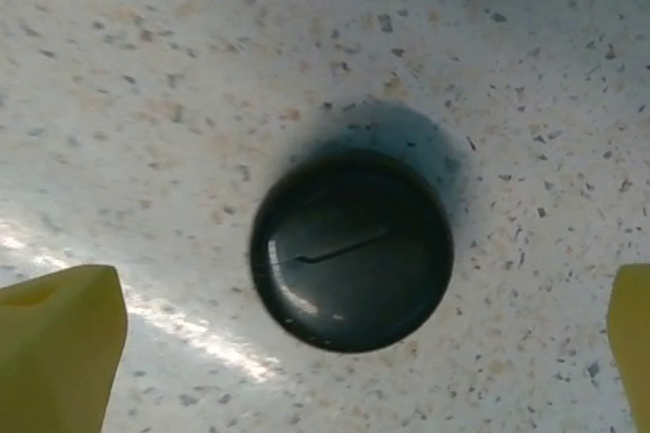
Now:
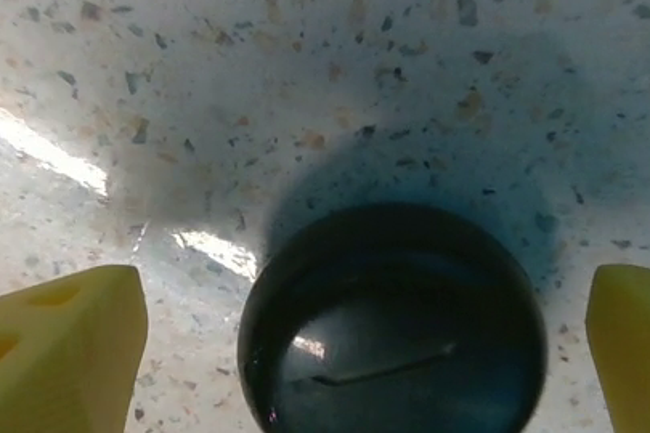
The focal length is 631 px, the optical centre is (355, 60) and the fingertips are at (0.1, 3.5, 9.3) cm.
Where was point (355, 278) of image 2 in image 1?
[321, 190]
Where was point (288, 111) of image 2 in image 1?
[274, 95]
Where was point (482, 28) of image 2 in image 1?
[395, 33]
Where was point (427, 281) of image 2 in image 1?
[368, 188]
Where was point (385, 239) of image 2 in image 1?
[340, 165]
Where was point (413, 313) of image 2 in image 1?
[359, 209]
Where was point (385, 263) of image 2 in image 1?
[340, 179]
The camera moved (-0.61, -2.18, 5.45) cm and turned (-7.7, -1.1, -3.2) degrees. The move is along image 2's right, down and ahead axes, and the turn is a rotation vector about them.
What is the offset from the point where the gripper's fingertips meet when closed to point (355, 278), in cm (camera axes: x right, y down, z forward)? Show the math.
Same point in image 1: (321, 190)
Lens distortion: small
Without the rotation = (321, 190) rotated by (7.7, 1.1, 3.2) degrees = (329, 102)
Parallax in y = 102 - 278 = -176 px
Pixels from centre = 102 - 60 = 42 px
Depth = (focal length * move down - pixels from centre * move ahead) / parallax = (631 * (-2.18) - 42 * 5.45) / (-176) = (-1375.58 - 228.9) / (-176) = -1604.48 / (-176) = 9.1 cm
Right of the camera = (x - centre x) * depth / focal length = (355 - 355) * 9.1 / 631 = 0.0 cm
Down from the camera = (y - centre y) * depth / focal length = (278 - 60) * 9.1 / 631 = 3.1 cm
Offset = (right, down, depth) - fingertips = (0.0, 3.1, 9.1) - (0.1, 3.5, 9.3) = (-0.1, -0.4, -0.2) cm
Would closing now pinch that exact spot? yes
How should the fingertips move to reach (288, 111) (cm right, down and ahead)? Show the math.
Same point in image 1: (274, 95)
Lens distortion: small
Without the rotation = (274, 95) rotated by (7.7, 1.1, 3.2) degrees = (287, 6)
Parallax in y = 6 - 111 = -105 px
Pixels from centre = 6 - 60 = -54 px
Depth = (focal length * move down - pixels from centre * move ahead) / parallax = (631 * (-2.18) - (-54) * 5.45) / (-105) = (-1375.58 - (-294.3)) / (-105) = -1081.28 / (-105) = 10.3 cm
Right of the camera = (x - centre x) * depth / focal length = (288 - 355) * 10.3 / 631 = -1.1 cm
Down from the camera = (y - centre y) * depth / focal length = (111 - 60) * 10.3 / 631 = 0.8 cm
Offset = (right, down, depth) - fingertips = (-1.1, 0.8, 10.3) - (0.1, 3.5, 9.3) = (-1.2, -2.7, 1.0) cm
Would closing now pinch that exact spot? no
